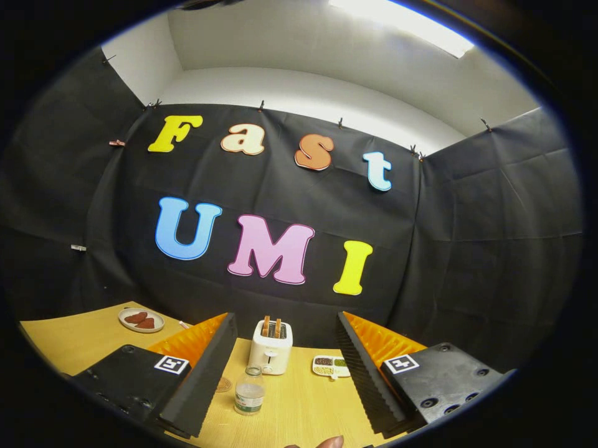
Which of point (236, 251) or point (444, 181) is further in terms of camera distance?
point (444, 181)

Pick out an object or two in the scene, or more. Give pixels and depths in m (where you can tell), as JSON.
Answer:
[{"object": "round coaster", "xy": [223, 384]}, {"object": "wooden table", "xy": [309, 405]}, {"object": "plate", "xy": [141, 320], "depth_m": 0.544}, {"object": "small clear bottle", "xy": [249, 391]}, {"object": "white toaster", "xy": [271, 346], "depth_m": 0.467}, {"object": "small divided dish", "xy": [331, 365], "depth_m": 0.554}]

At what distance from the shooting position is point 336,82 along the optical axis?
57.84 inches

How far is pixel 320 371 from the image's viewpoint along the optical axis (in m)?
0.507

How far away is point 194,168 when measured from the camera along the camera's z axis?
0.899m

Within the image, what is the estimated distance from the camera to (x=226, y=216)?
0.866 metres

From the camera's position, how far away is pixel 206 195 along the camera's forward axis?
0.875 metres

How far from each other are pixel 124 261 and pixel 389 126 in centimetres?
208.4

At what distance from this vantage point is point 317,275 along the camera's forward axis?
874 mm

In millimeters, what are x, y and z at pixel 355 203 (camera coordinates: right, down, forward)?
(281, -120, 988)

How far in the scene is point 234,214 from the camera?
0.874 metres

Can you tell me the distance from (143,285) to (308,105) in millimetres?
1665

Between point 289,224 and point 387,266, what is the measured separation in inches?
21.47

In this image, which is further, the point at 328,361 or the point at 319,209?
the point at 319,209

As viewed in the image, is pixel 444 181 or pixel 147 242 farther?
pixel 444 181

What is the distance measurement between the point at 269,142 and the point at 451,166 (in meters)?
1.085

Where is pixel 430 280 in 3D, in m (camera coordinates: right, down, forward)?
(0.686, 0.327, 0.858)

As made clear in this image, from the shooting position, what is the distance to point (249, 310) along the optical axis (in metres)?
0.790
